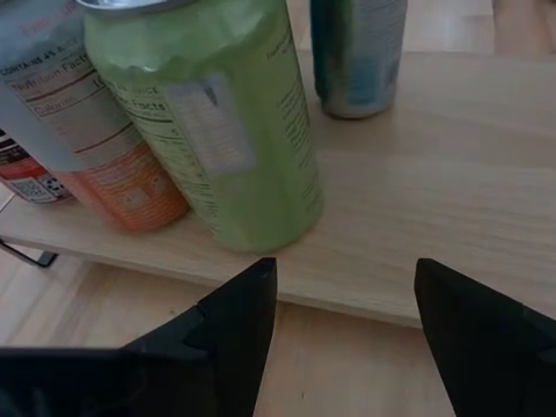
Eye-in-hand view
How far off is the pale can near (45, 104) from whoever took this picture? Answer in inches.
6 in.

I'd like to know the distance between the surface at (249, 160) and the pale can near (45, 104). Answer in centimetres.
8 cm.

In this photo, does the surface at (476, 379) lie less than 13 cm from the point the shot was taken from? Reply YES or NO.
YES.

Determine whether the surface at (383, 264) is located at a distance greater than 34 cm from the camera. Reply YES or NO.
NO.

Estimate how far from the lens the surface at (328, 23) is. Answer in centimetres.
19 cm.

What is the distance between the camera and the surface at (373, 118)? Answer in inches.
9 in.

